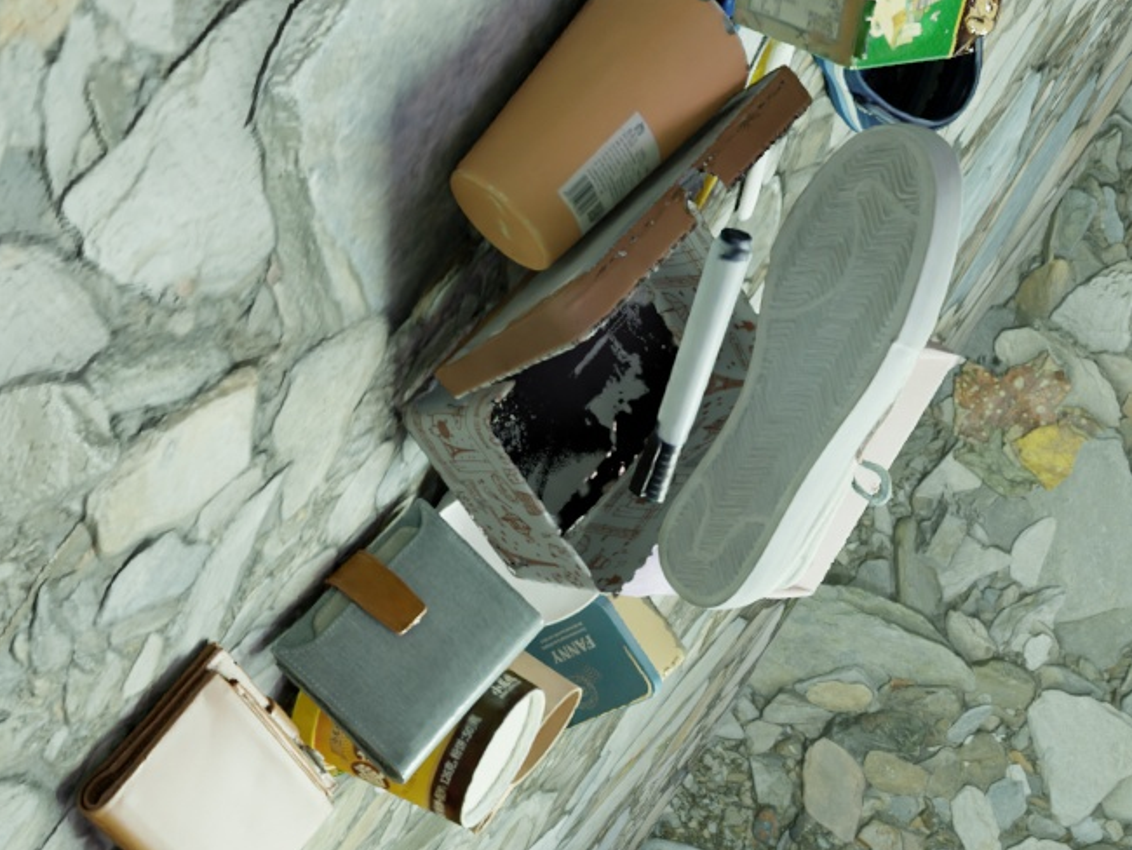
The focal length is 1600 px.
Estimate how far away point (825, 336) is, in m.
0.714
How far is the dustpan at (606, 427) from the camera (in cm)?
103.0
